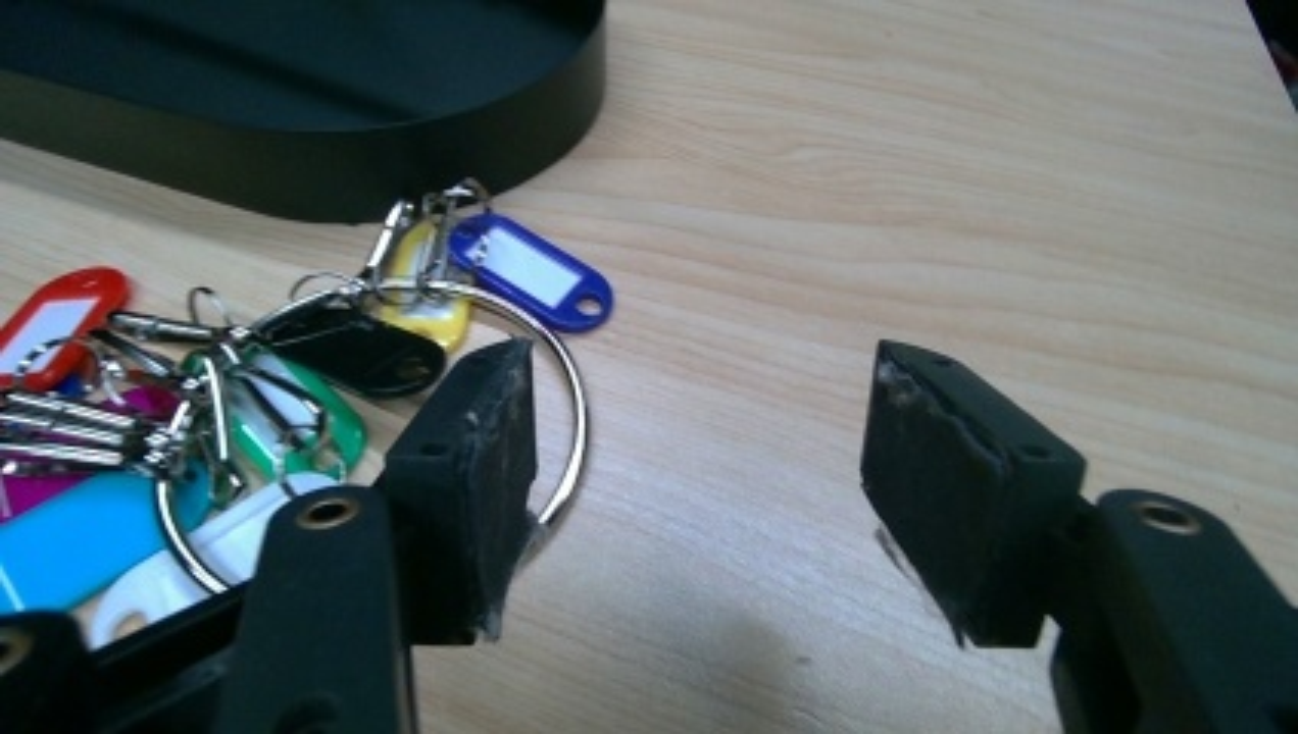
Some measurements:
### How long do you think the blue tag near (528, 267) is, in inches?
1.9 in

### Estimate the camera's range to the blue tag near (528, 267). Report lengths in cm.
17.4 cm

